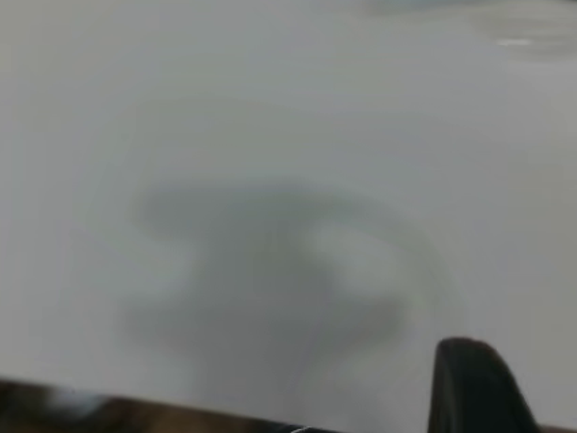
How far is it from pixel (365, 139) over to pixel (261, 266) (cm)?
10.3 cm.
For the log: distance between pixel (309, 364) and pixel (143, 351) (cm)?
10.6 cm.
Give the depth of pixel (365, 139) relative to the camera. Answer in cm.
52.5 cm.
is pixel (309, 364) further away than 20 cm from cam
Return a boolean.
True
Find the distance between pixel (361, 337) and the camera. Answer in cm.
52.4 cm.
